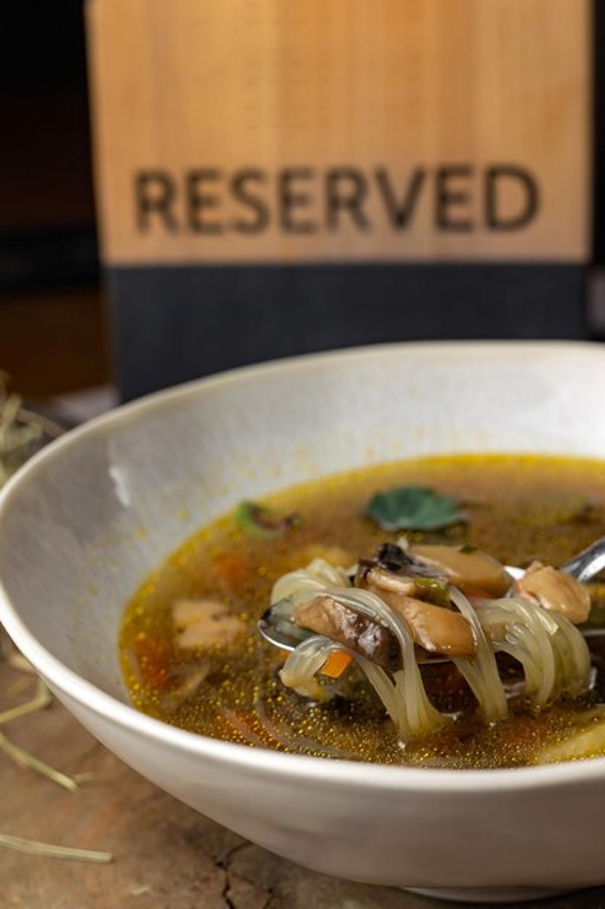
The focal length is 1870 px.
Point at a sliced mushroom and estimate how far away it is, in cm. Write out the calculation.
Position in the image: (422, 614)
Edge pixels: (367, 571), (473, 655)
Size in the image = sqrt((473 - 367)**2 + (655 - 571)**2) = 135 px
Actual size ~ 3.1 cm
Distance from the camera = focal length * actual size / size in the image = 1870 * 3.1 / 135 = 42.9 cm
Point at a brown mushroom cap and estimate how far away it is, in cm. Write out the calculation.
Position in the image: (464, 568)
Edge pixels: (409, 546), (509, 585)
Size in the image = sqrt((509 - 409)**2 + (585 - 546)**2) = 107 px
Actual size ~ 2.7 cm
Distance from the camera = focal length * actual size / size in the image = 1870 * 2.7 / 107 = 47.2 cm
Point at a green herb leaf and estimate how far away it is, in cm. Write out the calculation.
Position in the image: (414, 508)
Edge pixels: (367, 508), (463, 513)
Size in the image = sqrt((463 - 367)**2 + (513 - 508)**2) = 96 px
Actual size ~ 2.8 cm
Distance from the camera = focal length * actual size / size in the image = 1870 * 2.8 / 96 = 54.5 cm
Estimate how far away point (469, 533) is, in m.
0.54
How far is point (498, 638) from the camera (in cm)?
43.7
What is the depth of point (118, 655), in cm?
46.7
